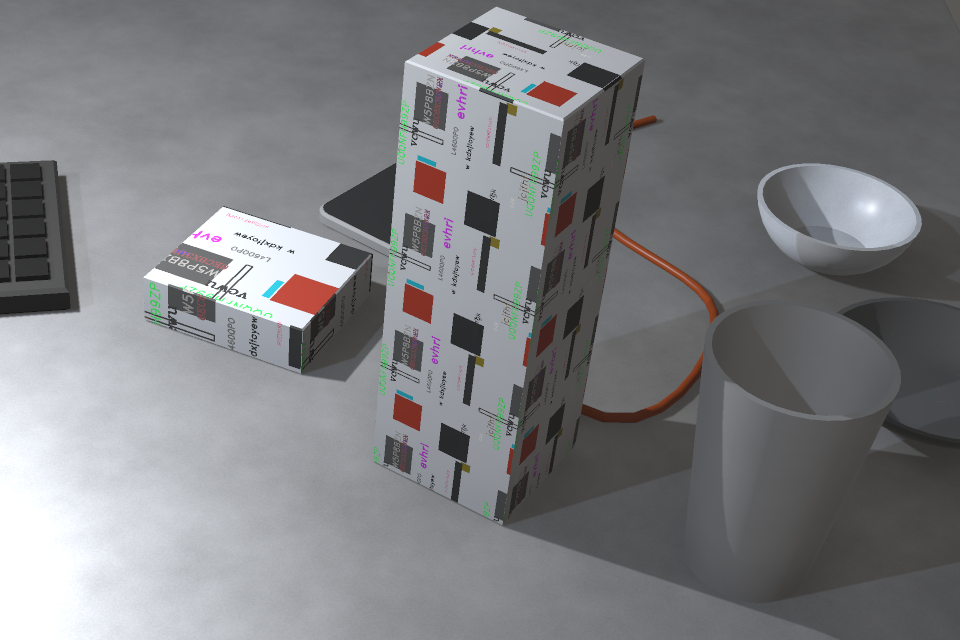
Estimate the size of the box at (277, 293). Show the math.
Actual size ≈ 9.7 cm
Endpoints: (167, 257), (349, 317)
Size in the image = √((349 - 167)² + (317 - 257)²) = 192 px
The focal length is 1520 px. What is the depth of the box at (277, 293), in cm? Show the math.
Distance from the camera = focal length × actual size / size in the image = 1520 × 9.7 / 192 = 76.8 cm
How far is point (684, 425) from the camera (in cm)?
74.9
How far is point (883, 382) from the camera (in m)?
0.620
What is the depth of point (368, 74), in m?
1.017
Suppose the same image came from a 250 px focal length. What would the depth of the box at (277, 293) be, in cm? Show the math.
Distance from the camera = focal length × actual size / size in the image = 250 × 9.7 / 192 = 12.6 cm
